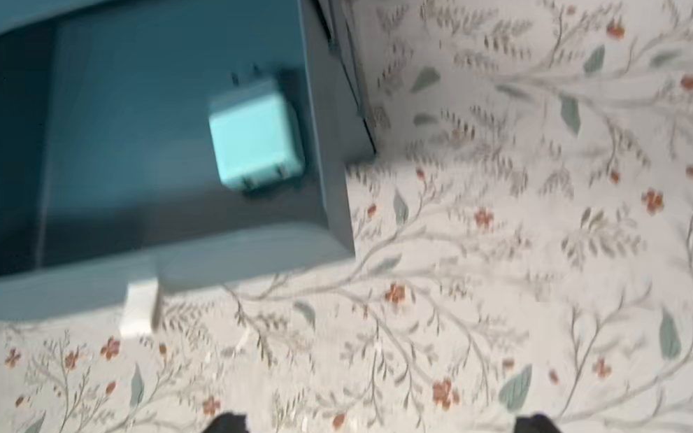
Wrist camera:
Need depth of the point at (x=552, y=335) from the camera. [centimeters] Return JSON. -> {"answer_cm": 33.6}
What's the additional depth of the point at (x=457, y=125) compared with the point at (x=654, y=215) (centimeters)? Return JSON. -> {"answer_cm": 6.2}
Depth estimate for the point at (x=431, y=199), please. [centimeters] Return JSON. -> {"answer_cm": 38.9}
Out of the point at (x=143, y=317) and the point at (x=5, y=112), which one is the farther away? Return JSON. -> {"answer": "point at (x=5, y=112)"}
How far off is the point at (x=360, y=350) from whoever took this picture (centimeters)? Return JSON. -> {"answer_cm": 37.0}
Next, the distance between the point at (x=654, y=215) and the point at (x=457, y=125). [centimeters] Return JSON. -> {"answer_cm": 16.8}
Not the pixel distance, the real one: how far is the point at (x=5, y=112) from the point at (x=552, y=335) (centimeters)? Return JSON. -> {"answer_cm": 36.6}
